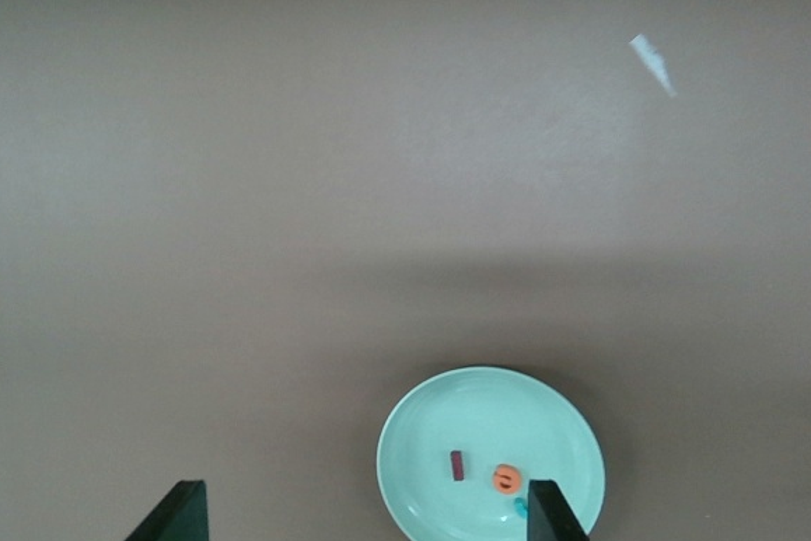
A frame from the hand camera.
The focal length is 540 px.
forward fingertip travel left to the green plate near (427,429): 328 mm
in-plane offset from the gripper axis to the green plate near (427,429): right: 32 mm, down: 98 mm
